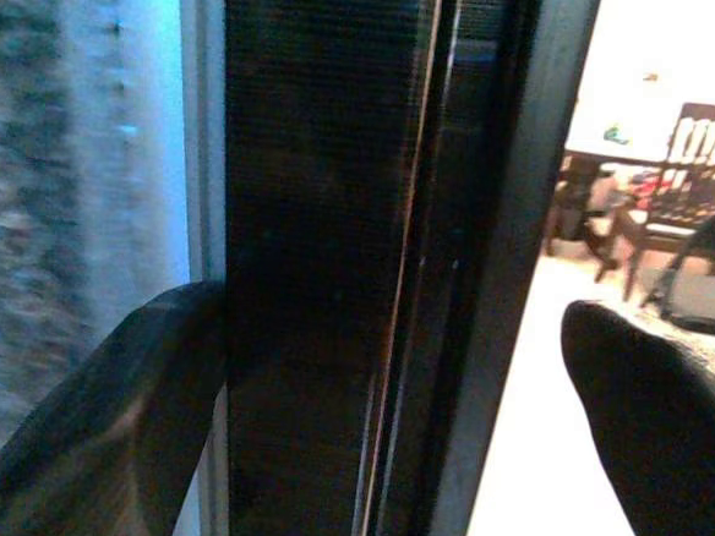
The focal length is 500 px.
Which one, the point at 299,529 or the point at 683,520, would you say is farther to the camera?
the point at 299,529

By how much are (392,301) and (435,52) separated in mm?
40

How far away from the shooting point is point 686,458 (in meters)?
0.07

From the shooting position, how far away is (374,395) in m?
0.09

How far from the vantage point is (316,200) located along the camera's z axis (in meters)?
0.08

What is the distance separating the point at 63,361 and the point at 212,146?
0.184ft

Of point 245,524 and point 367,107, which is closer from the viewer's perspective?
point 367,107

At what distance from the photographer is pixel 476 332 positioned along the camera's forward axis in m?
0.09

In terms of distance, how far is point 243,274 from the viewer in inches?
3.35

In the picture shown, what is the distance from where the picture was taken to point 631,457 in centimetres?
7.7

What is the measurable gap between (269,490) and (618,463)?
6.7 cm

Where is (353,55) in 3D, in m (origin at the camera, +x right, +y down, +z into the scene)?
(-0.001, -0.031, 0.071)

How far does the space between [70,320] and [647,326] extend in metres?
0.10

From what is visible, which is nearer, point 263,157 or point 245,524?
point 263,157

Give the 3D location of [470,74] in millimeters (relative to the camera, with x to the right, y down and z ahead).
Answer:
(17, -29, 74)

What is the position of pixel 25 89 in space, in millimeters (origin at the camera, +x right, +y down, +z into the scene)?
(-53, -29, 79)

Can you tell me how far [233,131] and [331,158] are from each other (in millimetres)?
16

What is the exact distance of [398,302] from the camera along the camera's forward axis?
0.282ft

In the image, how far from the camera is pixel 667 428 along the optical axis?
0.228 ft

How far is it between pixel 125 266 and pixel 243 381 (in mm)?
33

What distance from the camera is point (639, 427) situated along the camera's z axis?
76 mm
